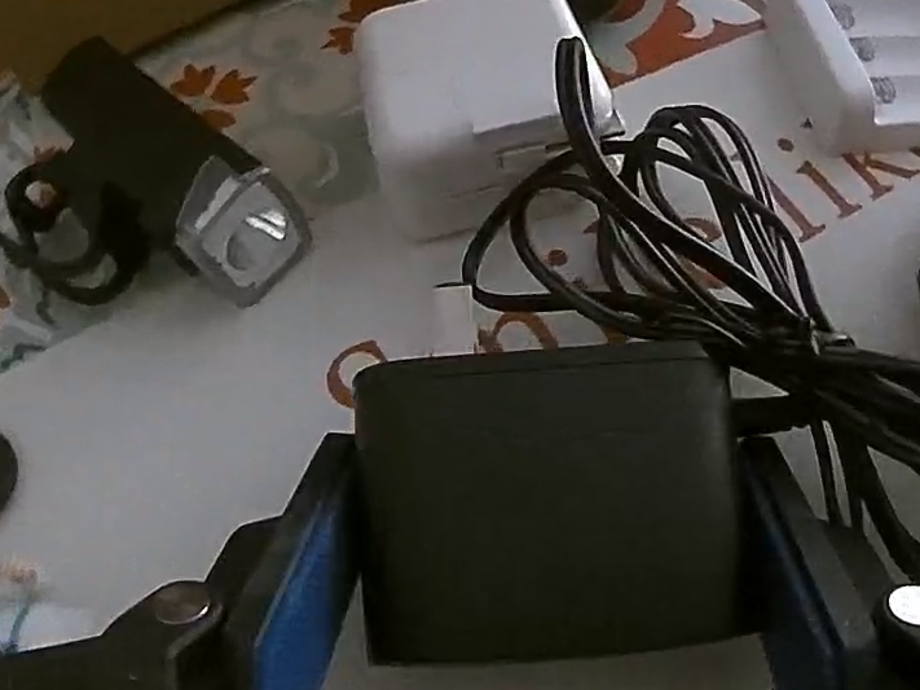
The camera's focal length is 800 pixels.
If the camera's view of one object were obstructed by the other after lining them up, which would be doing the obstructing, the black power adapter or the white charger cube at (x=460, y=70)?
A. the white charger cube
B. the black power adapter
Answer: B
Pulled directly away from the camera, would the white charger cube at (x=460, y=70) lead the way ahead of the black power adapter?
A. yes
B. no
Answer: A
